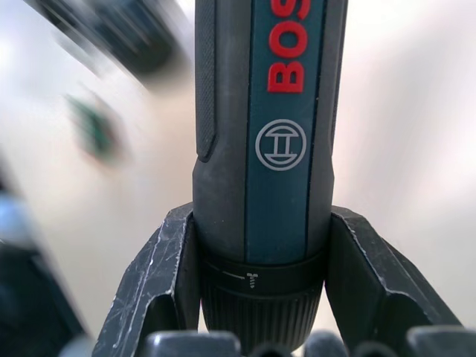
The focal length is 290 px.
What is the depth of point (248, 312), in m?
0.077
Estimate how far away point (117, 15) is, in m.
0.195
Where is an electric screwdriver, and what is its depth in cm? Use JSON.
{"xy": [268, 56], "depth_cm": 6.0}
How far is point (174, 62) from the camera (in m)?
0.239
